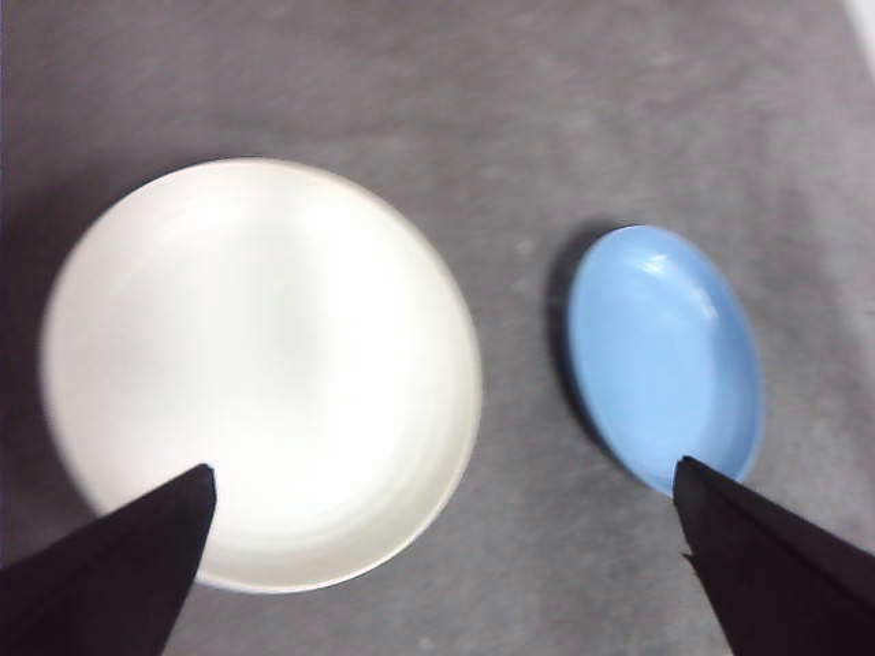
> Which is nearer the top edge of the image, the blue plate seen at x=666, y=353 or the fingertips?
The blue plate seen at x=666, y=353.
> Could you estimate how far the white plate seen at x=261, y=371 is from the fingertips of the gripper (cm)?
Approx. 20 cm.
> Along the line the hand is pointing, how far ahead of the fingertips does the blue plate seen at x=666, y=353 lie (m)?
Approx. 0.32 m.
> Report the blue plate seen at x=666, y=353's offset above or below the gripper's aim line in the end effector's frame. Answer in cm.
Down 11 cm.
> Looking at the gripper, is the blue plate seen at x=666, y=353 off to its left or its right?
Right.
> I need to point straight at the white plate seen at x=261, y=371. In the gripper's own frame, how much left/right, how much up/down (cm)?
Left 9 cm and down 6 cm.
